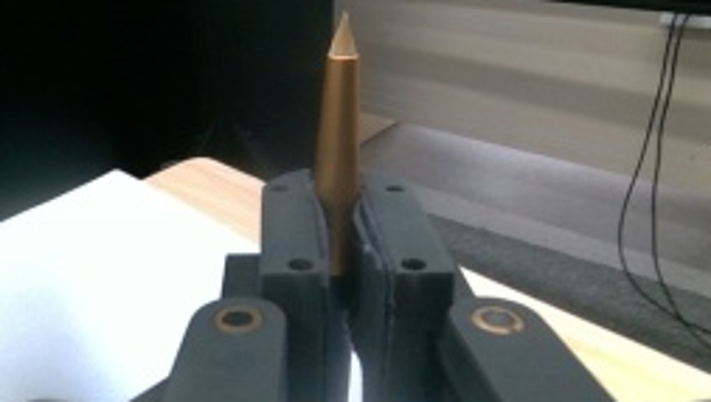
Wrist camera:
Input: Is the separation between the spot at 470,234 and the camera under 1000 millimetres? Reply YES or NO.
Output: NO
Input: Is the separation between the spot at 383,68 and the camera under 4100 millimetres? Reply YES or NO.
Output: YES
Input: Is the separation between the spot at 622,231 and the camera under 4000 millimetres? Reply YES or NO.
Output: YES
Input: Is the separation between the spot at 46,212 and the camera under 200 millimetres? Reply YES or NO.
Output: NO
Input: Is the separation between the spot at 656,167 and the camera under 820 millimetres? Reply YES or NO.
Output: NO
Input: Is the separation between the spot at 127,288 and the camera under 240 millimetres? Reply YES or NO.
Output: NO
